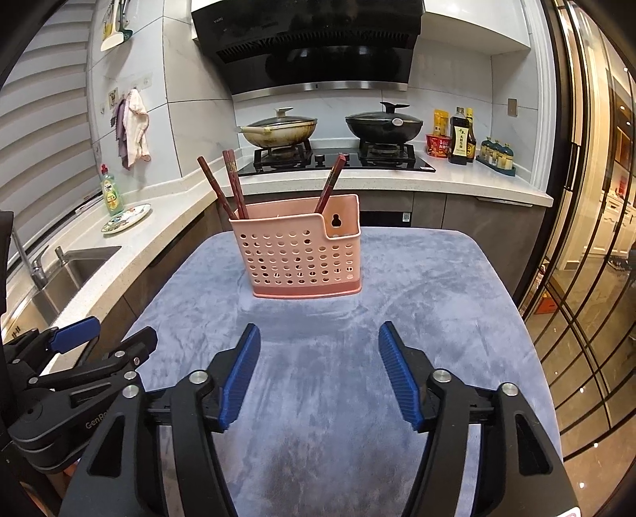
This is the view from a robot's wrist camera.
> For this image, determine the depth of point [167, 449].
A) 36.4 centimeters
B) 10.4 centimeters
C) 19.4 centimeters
C
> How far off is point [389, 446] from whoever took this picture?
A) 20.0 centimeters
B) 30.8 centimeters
A
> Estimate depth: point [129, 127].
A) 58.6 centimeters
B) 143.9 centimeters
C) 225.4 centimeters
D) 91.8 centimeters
A
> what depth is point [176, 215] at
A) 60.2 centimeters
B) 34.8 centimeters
A
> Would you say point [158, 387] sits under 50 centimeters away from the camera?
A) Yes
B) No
A
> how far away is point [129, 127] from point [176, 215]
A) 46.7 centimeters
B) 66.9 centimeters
A
